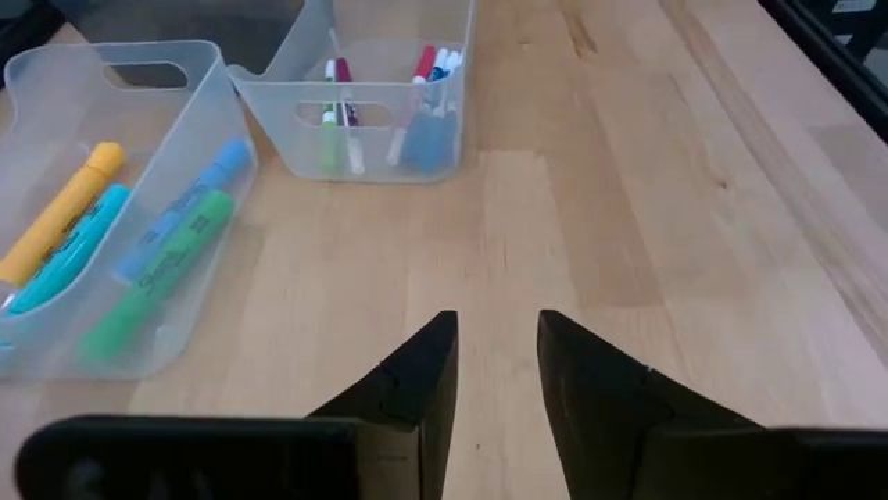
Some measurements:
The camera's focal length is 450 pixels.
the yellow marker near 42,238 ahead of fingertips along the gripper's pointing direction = 16.5 centimetres
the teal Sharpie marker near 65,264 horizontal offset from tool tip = Left 24.0 centimetres
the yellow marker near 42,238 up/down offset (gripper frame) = Down 2.9 centimetres
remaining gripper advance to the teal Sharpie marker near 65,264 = 15.1 centimetres
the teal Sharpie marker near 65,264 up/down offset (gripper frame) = Down 4.1 centimetres
